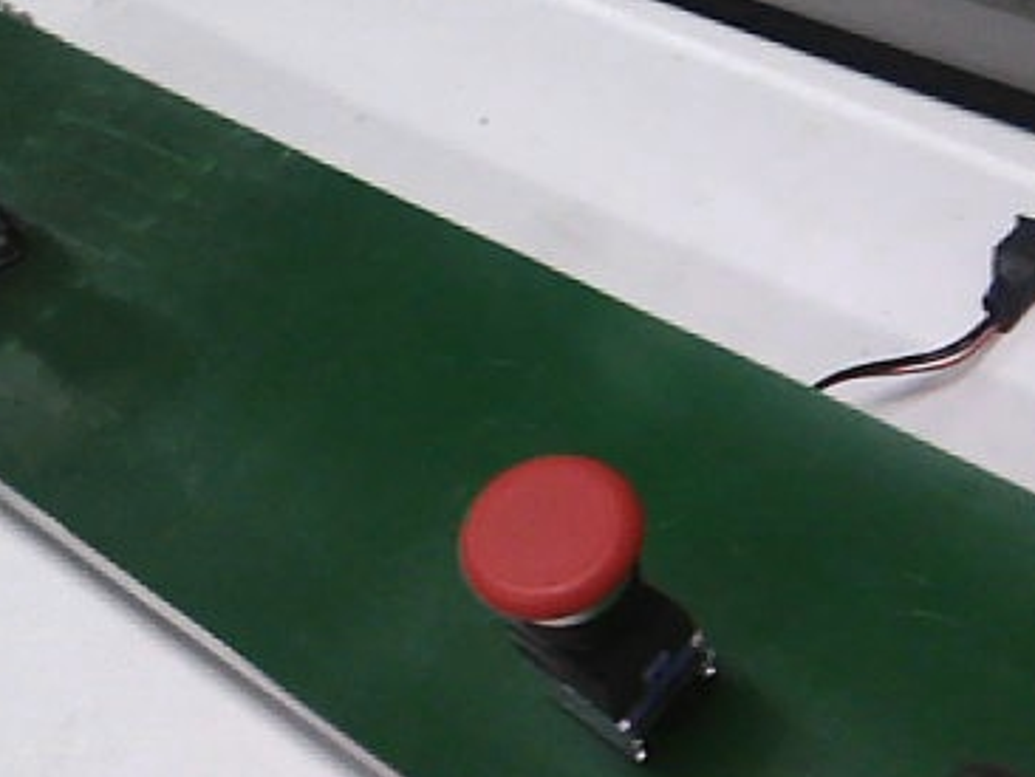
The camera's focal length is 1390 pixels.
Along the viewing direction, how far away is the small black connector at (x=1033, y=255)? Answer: ~462 mm
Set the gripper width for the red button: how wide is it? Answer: ~35 mm
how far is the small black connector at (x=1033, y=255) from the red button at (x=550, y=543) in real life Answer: ~254 mm
